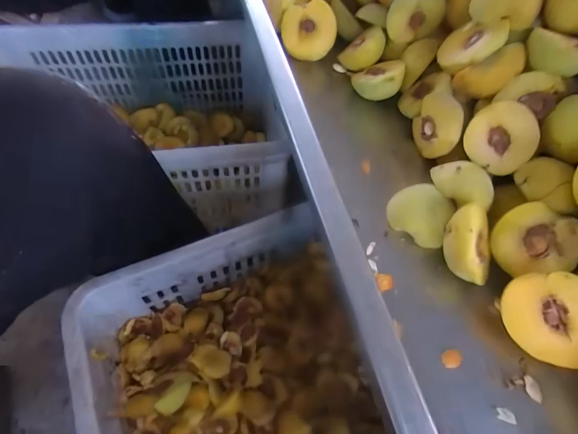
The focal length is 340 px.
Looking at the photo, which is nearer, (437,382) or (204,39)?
(437,382)

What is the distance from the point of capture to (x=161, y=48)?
27.82 inches

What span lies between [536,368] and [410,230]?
129 millimetres

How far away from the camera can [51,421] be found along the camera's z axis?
1.711 feet

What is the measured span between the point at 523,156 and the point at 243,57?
61.9 cm

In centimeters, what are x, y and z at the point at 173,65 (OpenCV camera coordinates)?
(-25.5, -33.3, 74.9)

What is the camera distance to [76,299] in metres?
0.36

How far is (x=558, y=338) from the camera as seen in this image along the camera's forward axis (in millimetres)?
234

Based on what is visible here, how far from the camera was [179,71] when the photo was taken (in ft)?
2.51

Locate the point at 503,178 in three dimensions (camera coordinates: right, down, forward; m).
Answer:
(0.202, -0.036, 0.319)

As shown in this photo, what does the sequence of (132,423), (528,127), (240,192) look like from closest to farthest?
(528,127)
(132,423)
(240,192)

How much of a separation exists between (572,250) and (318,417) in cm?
30.5

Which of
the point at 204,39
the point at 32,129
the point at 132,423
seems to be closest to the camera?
the point at 32,129

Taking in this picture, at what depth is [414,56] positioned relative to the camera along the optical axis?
1.211 feet

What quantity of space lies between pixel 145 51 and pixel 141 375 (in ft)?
2.08

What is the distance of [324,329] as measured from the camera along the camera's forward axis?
1.467 feet

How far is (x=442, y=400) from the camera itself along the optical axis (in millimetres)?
224

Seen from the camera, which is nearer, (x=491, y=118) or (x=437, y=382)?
(x=437, y=382)

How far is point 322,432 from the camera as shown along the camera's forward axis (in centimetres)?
38.4

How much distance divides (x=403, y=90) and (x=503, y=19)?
0.11 metres

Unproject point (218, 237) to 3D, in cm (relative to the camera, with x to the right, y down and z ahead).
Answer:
(-8.6, 2.5, 41.7)

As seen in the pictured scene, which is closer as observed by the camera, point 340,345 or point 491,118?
point 491,118

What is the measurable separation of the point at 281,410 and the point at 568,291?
307mm
